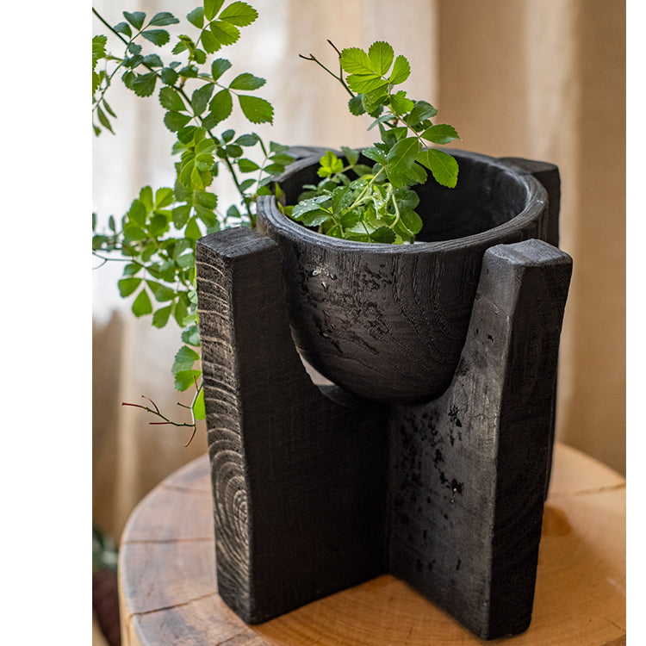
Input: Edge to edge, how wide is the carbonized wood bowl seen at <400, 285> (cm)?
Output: 18.1
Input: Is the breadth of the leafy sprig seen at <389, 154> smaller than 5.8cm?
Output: no
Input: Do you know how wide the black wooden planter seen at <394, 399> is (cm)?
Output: 23.0
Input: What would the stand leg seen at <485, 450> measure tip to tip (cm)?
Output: 24.3
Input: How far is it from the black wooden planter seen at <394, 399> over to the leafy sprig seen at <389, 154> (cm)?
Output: 16.4
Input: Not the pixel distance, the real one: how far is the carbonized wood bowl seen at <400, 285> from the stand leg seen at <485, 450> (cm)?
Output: 12.2
